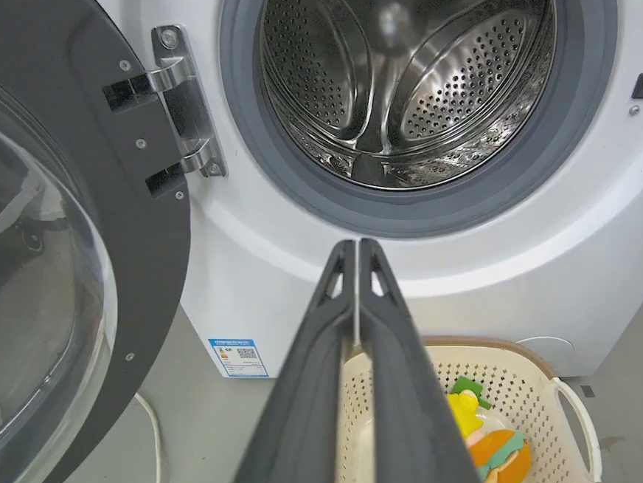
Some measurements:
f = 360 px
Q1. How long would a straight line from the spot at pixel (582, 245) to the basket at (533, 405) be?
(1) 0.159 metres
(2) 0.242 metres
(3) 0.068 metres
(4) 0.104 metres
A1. 2

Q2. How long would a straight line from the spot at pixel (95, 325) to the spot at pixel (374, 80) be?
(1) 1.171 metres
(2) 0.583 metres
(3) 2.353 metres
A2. 2

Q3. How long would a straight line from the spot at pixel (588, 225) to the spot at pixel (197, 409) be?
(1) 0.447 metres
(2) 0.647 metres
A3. 2

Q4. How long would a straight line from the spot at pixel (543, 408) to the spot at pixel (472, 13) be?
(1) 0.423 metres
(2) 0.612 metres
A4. 2

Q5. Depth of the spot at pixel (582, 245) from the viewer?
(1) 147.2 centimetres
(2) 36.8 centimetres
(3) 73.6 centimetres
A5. 2

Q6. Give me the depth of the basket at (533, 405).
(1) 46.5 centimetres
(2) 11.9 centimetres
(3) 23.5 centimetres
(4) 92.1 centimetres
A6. 1

